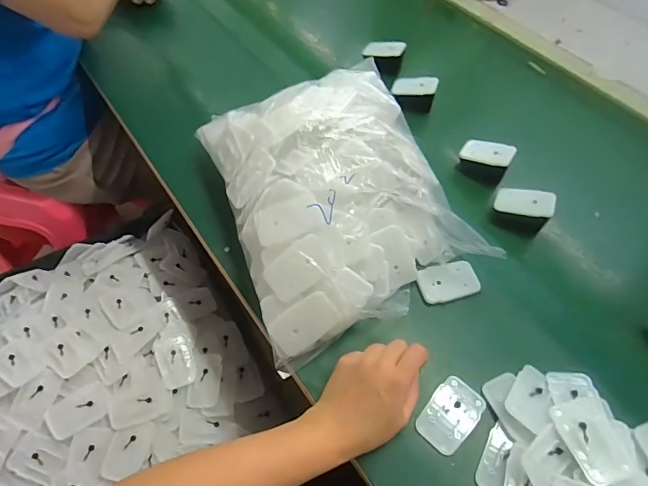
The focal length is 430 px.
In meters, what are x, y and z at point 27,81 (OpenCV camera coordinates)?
(-0.454, -0.247, 0.651)

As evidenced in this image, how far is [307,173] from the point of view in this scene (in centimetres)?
44.5

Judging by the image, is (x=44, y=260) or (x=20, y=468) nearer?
(x=20, y=468)

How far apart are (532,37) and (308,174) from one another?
64.4 centimetres

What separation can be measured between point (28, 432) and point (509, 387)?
21.36 inches

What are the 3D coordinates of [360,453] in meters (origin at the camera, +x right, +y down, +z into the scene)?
(0.033, 0.188, 0.379)

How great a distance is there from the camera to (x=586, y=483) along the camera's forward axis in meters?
0.365

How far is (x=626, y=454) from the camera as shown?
1.254ft

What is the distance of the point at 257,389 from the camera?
58.7 cm

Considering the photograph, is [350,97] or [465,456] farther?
[350,97]

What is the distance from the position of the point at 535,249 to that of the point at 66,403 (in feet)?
2.032

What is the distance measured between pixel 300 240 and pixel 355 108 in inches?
7.16

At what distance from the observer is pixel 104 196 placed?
0.812 metres

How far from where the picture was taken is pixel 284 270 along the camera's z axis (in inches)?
16.93

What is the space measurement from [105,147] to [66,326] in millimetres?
359

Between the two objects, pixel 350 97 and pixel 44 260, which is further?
pixel 44 260

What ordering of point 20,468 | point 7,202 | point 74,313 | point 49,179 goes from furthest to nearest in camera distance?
point 7,202, point 49,179, point 74,313, point 20,468

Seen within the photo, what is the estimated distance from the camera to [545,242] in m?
0.554

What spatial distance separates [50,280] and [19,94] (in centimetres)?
29.2

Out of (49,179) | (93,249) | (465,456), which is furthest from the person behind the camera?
(49,179)

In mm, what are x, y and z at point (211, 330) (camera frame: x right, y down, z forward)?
(-165, 128, 623)

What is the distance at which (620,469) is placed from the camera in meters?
0.373

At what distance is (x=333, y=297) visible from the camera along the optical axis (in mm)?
428
